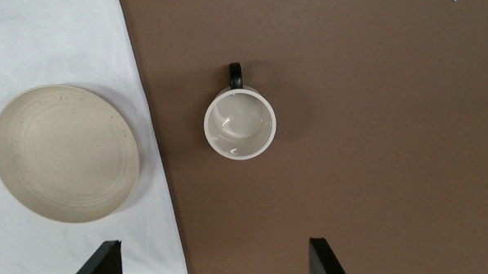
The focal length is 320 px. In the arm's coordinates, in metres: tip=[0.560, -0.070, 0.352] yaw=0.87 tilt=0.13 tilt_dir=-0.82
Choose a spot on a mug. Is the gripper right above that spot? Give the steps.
Mug: at (239, 121)
Spot straight below the gripper: (230, 113)
Error right in the picture ≈ 0.015 m
Error up in the picture ≈ -0.013 m
Picture right, in the arm's axes = (cos(yaw), sin(yaw)) = (cos(0.87), sin(0.87)) = (0.645, 0.764)
Picture up, in the arm's axes = (-sin(yaw), cos(yaw)) = (-0.764, 0.645)
Move = error right × picture right + error up × picture up = 0.015 × (0.645, 0.764) + (-0.013) × (-0.764, 0.645) = (0.020, 0.003) m
Goal = tip + move = (0.560, -0.070) + (0.020, 0.003) = (0.580, -0.067) m
Length of the move = √(0.020² + 0.003²) = 0.02022 m
Lined up (within 0.02 m)? 0.02022 ≥ 0.02, so no
